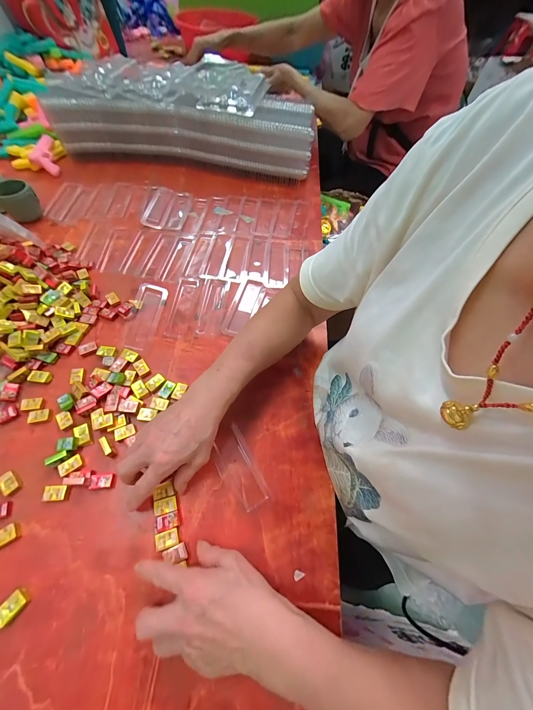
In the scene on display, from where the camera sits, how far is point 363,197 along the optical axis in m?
0.883

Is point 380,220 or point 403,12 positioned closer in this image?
point 380,220

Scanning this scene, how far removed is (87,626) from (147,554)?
7.6 cm

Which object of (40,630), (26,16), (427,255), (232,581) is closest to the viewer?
(427,255)

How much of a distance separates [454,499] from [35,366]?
532mm

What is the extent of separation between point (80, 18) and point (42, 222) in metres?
0.785

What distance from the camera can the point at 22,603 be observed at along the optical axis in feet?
0.911

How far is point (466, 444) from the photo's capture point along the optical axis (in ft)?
0.569

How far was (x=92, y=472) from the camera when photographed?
0.343 meters

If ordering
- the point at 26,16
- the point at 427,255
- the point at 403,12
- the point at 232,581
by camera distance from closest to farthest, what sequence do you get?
1. the point at 427,255
2. the point at 232,581
3. the point at 403,12
4. the point at 26,16

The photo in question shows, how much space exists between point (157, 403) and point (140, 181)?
67.3cm

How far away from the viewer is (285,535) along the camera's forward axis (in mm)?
321

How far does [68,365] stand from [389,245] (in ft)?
1.523

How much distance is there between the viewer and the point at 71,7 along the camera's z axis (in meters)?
0.802

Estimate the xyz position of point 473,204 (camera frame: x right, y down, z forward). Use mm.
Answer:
(141, -103, 185)

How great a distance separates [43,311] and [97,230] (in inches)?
9.14

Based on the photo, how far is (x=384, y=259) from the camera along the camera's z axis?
0.251 meters

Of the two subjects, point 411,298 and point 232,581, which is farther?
point 232,581

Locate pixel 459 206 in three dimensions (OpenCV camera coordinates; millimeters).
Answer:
(137, -106, 192)

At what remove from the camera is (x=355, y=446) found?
10.83 inches

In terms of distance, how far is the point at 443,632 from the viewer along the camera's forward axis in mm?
777

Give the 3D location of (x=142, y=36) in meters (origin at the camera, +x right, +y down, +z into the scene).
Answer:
(-0.528, -1.355, 1.152)

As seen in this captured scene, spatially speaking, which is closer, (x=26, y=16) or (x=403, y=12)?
(x=403, y=12)
